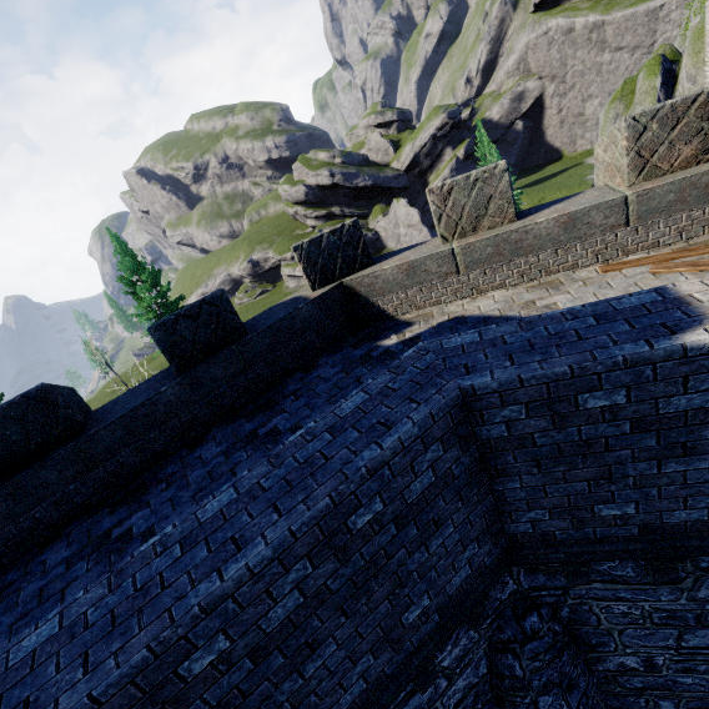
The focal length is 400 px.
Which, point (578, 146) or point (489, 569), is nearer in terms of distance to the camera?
point (489, 569)

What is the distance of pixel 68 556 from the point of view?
5410mm

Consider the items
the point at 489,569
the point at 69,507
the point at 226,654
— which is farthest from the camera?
the point at 69,507

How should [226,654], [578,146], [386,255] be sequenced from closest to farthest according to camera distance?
[226,654], [386,255], [578,146]

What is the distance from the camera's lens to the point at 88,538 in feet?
18.3

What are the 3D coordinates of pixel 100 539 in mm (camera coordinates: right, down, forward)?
(-3457, 2505, 5460)

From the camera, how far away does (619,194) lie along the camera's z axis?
6275 mm

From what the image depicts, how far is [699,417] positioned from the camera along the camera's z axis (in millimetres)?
3539

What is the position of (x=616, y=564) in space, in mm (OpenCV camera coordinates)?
(3487, 2799, 5485)

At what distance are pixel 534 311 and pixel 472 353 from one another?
2.84 metres

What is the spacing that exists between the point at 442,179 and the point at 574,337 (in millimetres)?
60616

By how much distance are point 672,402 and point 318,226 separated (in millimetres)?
58005

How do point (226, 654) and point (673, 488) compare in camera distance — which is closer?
point (226, 654)

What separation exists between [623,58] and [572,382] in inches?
2552

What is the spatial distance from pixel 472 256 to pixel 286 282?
54.0 metres

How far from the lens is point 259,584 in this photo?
9.98 ft

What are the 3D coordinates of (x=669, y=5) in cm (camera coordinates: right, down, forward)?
(3394, -3771, 4235)

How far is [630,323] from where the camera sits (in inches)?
142

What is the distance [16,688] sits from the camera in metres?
2.74

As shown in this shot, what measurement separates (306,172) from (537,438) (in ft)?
193

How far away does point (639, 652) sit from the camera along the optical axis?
6.49m

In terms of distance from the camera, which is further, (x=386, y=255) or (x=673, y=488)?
(x=386, y=255)

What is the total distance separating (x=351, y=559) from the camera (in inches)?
138
